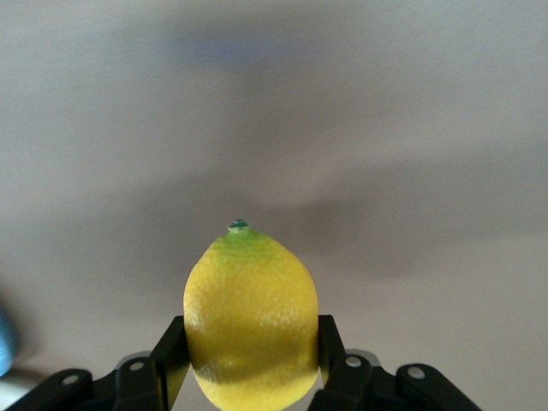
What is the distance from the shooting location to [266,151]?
19.7cm

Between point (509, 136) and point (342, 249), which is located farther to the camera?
point (342, 249)

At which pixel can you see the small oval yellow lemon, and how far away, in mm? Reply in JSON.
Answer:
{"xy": [251, 319], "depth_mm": 130}

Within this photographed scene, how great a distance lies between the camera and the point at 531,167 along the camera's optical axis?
0.173 m

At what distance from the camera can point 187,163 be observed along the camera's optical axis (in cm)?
21.1

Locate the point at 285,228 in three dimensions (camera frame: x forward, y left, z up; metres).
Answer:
(0.225, -0.006, -0.014)

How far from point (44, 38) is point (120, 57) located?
1.79 inches

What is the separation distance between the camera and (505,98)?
0.519 feet

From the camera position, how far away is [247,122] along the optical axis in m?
0.189

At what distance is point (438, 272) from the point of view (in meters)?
0.221

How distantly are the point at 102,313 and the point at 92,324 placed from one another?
2.6 centimetres

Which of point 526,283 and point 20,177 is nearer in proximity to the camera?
point 526,283

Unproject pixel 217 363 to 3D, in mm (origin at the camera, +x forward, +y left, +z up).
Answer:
(132, 23, -63)

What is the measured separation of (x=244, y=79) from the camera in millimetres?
176

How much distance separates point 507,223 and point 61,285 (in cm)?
36.4

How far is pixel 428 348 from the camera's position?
0.264 meters

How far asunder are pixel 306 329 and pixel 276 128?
4.27 inches

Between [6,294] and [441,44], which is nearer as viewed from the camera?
[441,44]
